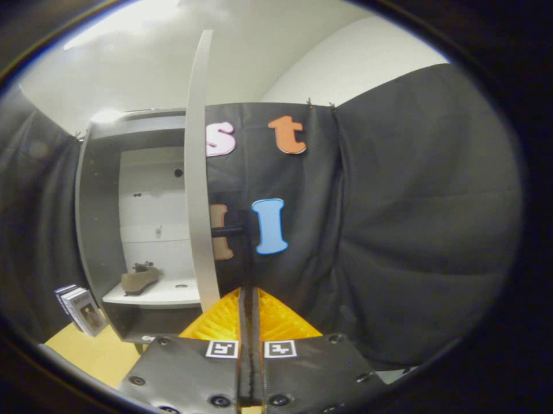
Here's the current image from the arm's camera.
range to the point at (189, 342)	0.057 m
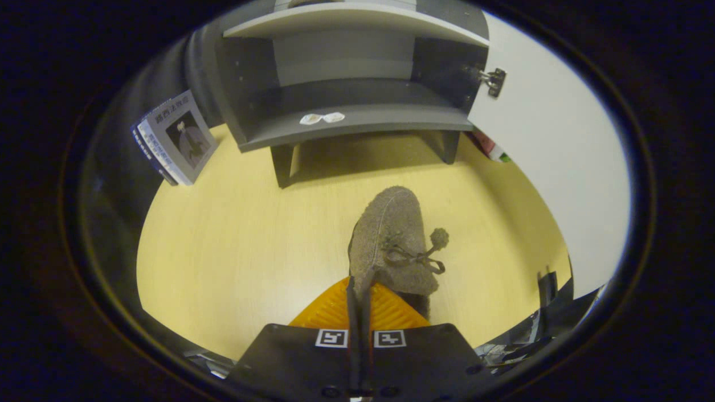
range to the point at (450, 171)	0.358 m
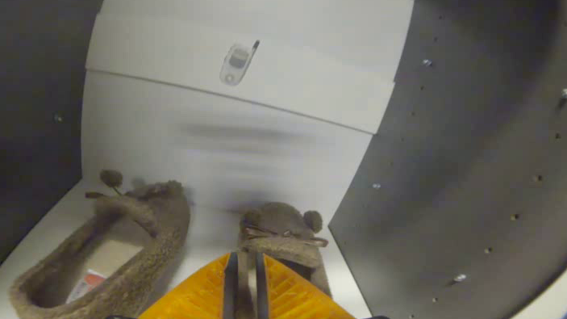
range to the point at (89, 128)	0.245 m
